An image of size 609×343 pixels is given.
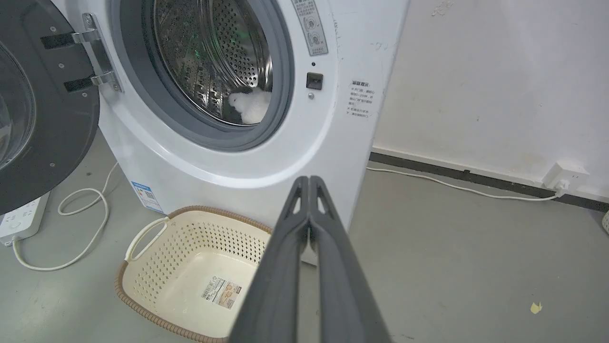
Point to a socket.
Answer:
(566,176)

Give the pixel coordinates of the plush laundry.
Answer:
(249, 105)

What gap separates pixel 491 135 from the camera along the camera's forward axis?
30.07 inches

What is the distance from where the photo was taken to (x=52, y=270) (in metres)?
0.578

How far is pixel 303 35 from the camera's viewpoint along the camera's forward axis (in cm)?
29.6

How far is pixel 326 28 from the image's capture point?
0.916 ft

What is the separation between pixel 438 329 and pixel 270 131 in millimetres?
574

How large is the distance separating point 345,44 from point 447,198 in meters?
0.769

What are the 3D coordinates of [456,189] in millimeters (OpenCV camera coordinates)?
(579, 75, 861)

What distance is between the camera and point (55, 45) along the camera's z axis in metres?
0.363

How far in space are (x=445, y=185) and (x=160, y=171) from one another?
0.944 m

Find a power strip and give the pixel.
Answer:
(21, 216)

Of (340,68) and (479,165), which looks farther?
(479,165)

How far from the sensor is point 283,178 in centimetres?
43.2

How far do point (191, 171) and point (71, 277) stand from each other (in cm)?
44.0

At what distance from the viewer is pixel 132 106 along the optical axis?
48.3 cm

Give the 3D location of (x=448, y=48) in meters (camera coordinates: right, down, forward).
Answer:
(0.428, -0.352, 0.665)

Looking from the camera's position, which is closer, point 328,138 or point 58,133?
point 328,138

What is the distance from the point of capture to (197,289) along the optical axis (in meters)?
0.555
